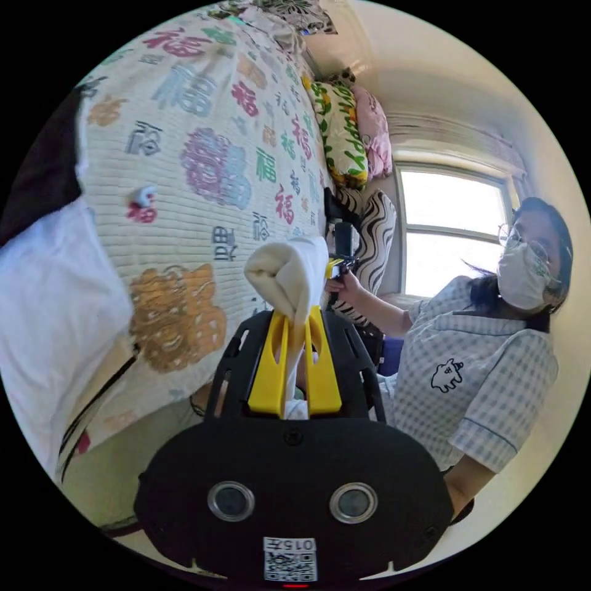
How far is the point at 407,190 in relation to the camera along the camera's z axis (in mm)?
1312

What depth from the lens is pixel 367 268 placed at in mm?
932

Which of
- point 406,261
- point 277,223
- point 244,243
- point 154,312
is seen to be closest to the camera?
point 154,312

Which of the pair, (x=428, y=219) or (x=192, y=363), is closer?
(x=192, y=363)

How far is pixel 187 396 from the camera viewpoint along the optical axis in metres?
0.232

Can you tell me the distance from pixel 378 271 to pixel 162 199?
106.6 cm

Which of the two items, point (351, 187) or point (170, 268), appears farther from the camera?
point (351, 187)

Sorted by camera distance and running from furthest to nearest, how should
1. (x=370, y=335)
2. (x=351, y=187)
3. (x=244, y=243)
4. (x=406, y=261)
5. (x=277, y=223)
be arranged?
(x=406, y=261), (x=351, y=187), (x=370, y=335), (x=277, y=223), (x=244, y=243)

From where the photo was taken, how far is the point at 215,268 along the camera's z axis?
27.9 centimetres

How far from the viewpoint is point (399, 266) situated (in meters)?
1.314

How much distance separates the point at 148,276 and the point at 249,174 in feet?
0.979

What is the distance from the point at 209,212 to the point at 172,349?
227 mm

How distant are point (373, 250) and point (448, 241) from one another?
1060 mm

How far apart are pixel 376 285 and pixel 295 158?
2.686ft

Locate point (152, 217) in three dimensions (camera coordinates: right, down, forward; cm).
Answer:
(-19.3, -11.2, 16.4)

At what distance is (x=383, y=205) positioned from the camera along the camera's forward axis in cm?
99.3

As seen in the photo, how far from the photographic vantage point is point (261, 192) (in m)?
0.364

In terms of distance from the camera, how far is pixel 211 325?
27.9 centimetres

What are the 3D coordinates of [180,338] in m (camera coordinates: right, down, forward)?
(-0.176, 0.055, 0.223)

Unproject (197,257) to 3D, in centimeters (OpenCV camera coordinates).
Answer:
(-16.0, -7.2, 24.6)

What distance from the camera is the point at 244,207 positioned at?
321mm

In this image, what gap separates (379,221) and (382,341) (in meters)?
0.737

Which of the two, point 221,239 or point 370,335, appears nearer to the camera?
point 221,239
